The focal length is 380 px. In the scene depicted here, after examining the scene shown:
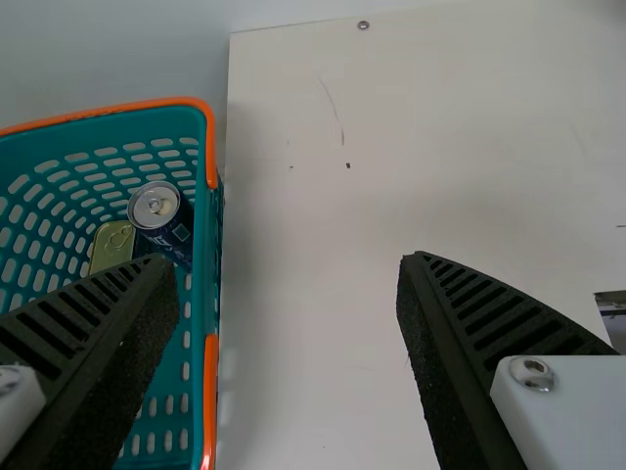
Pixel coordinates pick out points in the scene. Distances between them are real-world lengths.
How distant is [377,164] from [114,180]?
327 millimetres

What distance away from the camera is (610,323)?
0.994ft

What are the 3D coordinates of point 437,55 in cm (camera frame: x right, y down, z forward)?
(14.5, -20.1, 43.9)

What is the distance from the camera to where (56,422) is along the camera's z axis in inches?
2.47

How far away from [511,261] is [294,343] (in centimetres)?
20.0

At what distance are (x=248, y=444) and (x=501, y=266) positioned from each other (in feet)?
0.832

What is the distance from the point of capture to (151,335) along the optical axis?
99 mm

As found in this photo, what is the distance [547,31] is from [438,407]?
20.07 inches

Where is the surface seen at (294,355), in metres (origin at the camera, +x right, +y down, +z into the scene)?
(-0.015, 0.105, 0.315)

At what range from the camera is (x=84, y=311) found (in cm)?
8.8

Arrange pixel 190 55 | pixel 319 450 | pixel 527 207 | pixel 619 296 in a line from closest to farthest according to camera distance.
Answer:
pixel 319 450
pixel 619 296
pixel 527 207
pixel 190 55

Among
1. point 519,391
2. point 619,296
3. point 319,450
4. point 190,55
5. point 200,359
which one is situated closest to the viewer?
point 519,391

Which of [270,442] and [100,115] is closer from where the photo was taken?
[270,442]

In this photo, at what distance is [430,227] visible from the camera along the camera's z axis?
352 millimetres

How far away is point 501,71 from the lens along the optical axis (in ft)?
1.381

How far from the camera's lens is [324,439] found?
0.287 meters

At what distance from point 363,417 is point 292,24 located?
45.3 centimetres

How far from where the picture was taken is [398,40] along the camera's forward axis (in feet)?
1.492

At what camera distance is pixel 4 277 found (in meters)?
0.392

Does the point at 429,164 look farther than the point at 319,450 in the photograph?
Yes

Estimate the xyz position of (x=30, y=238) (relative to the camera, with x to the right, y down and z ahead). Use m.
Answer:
(-0.322, 0.011, 0.431)
